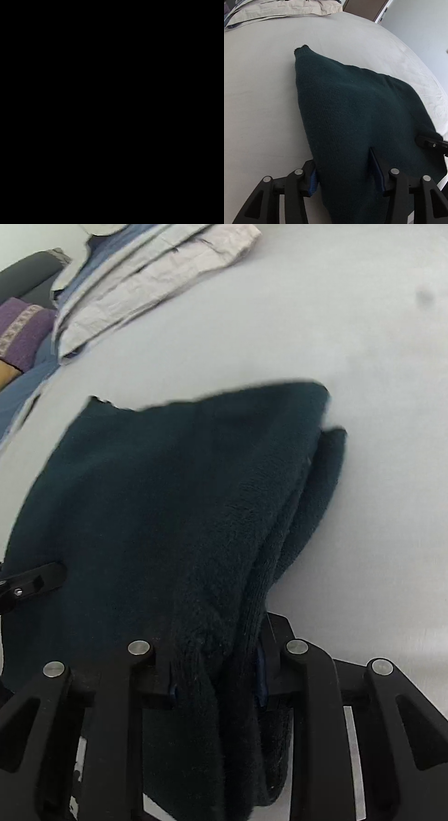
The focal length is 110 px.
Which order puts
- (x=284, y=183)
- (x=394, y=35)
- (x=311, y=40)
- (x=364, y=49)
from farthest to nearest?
(x=394, y=35) → (x=364, y=49) → (x=311, y=40) → (x=284, y=183)

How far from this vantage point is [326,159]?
0.102m

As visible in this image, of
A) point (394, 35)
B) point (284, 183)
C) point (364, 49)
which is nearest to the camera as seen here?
point (284, 183)

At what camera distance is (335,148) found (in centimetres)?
10.6

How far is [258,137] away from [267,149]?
0.93 inches

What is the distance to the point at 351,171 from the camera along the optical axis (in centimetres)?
10.0

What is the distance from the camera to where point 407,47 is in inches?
28.54

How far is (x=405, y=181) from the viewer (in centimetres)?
5.6

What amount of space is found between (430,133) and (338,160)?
18.9 cm

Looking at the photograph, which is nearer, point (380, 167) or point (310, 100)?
point (380, 167)

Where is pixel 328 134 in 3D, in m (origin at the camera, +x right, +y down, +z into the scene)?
(-0.007, 0.022, 0.112)

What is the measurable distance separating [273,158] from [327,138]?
8.9 cm

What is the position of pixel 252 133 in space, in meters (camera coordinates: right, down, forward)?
(-0.128, 0.029, 0.136)

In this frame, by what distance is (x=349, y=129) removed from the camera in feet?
0.402

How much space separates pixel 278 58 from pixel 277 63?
0.88 inches

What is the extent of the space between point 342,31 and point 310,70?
1.367 ft

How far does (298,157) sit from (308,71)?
121 millimetres

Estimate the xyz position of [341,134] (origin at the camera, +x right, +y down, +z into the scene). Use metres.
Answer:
(0.005, 0.023, 0.115)

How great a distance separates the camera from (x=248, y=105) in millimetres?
154

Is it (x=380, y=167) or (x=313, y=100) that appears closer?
(x=380, y=167)

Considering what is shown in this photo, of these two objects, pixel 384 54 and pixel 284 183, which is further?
pixel 384 54

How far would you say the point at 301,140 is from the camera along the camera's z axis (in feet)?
0.511

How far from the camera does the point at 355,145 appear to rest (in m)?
0.116
